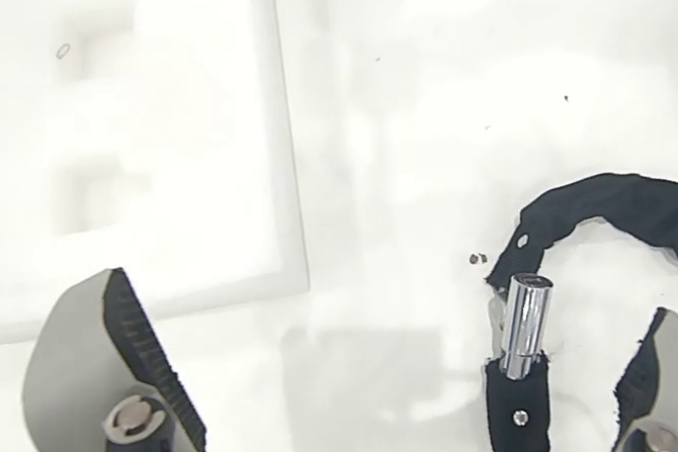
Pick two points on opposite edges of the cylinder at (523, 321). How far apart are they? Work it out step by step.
Actual size ≈ 5.0 cm
Opposite edges: (513, 379), (532, 273)
Size in pixels = √((532 - 513)² + (379 - 273)²) = 108 px
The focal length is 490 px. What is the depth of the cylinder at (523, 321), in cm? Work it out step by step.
Distance from the camera = focal length × actual size / size in pixels = 490 × 5.0 / 108 = 22.7 cm
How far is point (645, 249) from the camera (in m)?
0.26
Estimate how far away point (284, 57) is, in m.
0.29
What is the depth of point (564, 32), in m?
0.28
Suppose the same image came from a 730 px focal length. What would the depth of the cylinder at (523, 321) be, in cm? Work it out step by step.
Distance from the camera = focal length × actual size / size in pixels = 730 × 5.0 / 108 = 33.8 cm
